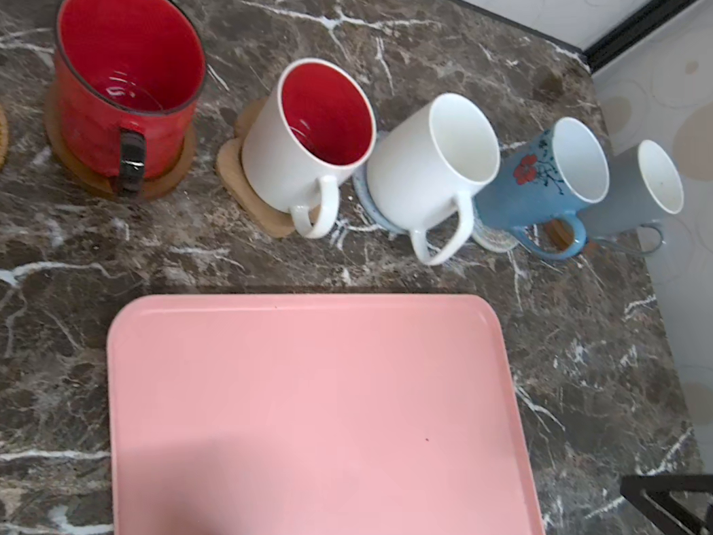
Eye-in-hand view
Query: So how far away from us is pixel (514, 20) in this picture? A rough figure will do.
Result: about 0.78 meters
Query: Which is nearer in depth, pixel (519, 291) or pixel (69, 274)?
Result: pixel (69, 274)
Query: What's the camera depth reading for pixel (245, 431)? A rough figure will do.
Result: about 0.32 meters
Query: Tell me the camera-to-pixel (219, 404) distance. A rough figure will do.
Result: about 0.32 meters
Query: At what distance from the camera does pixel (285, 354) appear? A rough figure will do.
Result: about 0.36 meters
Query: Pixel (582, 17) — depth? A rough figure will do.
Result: about 0.80 meters
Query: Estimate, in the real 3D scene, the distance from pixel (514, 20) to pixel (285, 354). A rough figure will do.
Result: about 0.66 meters
